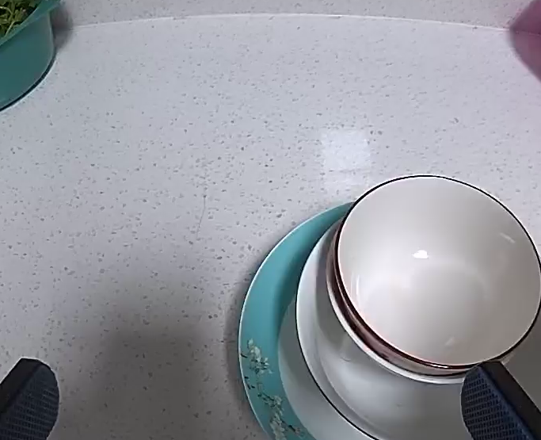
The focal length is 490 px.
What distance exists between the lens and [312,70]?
441 mm

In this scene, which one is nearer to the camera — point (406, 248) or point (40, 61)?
point (406, 248)

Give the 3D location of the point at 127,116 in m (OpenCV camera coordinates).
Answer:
(-0.124, -0.091, 0.410)

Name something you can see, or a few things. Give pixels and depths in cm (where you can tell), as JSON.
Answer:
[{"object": "white table", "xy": [157, 193], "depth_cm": 36.1}, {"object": "white bowls", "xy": [438, 292]}, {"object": "teal plate", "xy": [268, 376], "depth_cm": 26.0}]

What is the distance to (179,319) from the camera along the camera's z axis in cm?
30.4

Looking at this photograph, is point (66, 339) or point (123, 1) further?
point (123, 1)

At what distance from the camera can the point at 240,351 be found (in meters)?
0.269

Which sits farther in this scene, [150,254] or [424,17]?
[424,17]

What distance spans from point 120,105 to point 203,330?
8.99 inches

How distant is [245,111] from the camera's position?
411mm

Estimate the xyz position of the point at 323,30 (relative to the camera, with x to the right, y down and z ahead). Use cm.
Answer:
(5.4, -19.5, 47.9)

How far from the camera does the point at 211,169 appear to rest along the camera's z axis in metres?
0.374

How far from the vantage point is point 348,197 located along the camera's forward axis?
357 millimetres

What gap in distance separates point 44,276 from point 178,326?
0.108 m

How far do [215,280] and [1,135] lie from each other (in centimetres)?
25.9

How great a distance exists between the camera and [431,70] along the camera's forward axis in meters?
0.445

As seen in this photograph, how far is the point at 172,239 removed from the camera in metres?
0.339

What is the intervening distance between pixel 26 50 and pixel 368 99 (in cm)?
31.6
